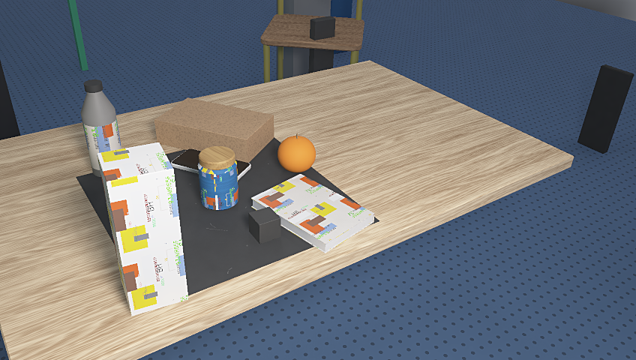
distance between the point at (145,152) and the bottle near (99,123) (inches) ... 13.4
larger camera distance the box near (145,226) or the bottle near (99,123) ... bottle
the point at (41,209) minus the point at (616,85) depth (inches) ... -58.9
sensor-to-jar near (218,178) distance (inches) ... 36.4
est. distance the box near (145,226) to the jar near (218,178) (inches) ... 9.7
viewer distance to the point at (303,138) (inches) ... 41.9
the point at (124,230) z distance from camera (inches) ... 26.8
